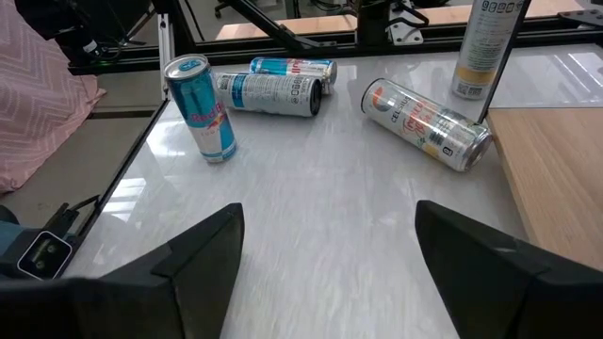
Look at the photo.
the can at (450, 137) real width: 5.3 cm
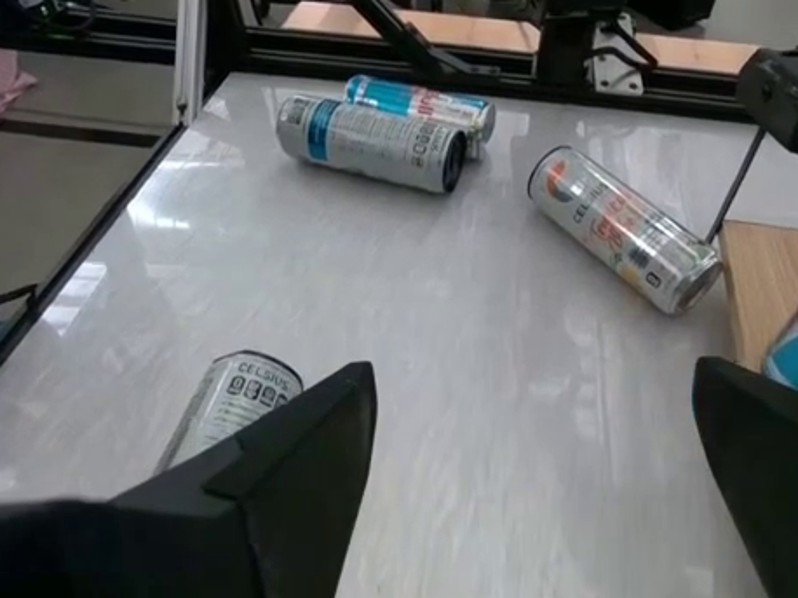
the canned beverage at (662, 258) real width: 5.3 cm
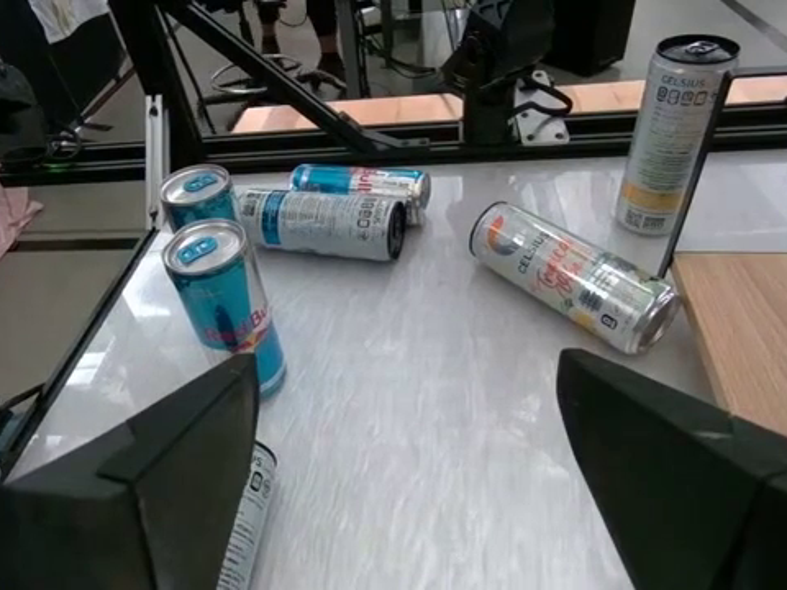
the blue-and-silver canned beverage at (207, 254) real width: 4.9 cm
